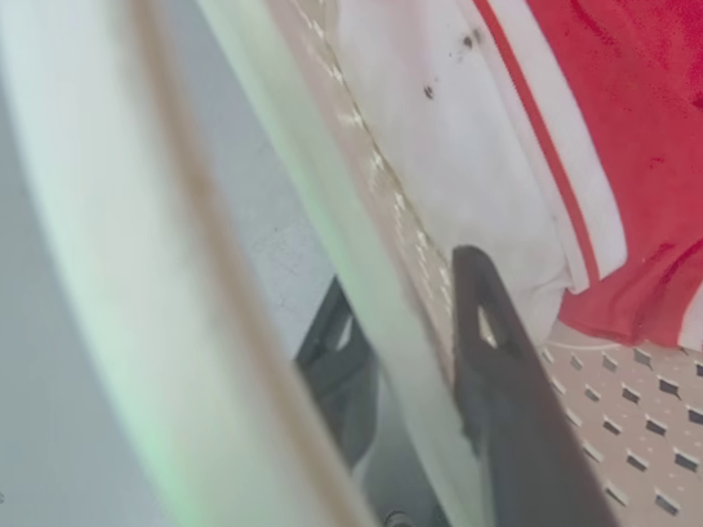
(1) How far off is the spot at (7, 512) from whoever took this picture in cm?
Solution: 48.4
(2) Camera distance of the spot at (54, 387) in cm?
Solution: 46.8
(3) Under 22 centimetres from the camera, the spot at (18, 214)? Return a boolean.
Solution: false
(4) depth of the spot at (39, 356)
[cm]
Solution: 46.5
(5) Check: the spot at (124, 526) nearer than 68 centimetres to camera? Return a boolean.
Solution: true
